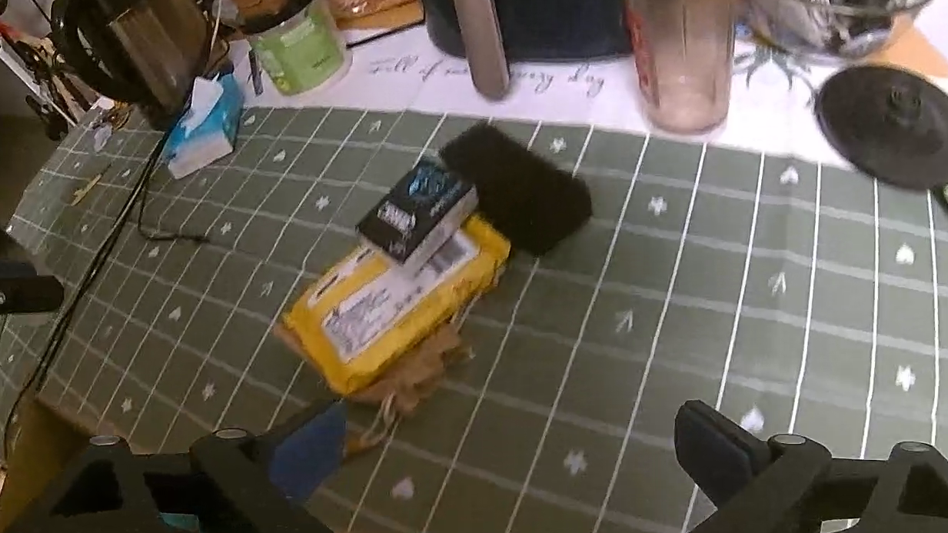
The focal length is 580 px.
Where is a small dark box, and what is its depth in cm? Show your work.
Position in the image: (418, 221)
Edges: (382, 253), (456, 173)
Span in pixels = √((456 − 382)² + (253 − 173)²) = 109 px
Actual span ≈ 7.3 cm
Distance from the camera = focal length × actual span ÷ span in pixels = 580 × 7.3 ÷ 109 = 38.8 cm
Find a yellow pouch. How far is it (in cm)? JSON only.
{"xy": [397, 308], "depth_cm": 37.7}
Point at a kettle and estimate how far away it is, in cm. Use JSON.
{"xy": [128, 19], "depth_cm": 54.9}
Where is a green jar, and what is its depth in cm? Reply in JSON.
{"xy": [301, 46], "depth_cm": 56.3}
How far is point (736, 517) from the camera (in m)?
0.07
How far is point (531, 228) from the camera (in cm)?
37.2
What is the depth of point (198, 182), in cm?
58.0
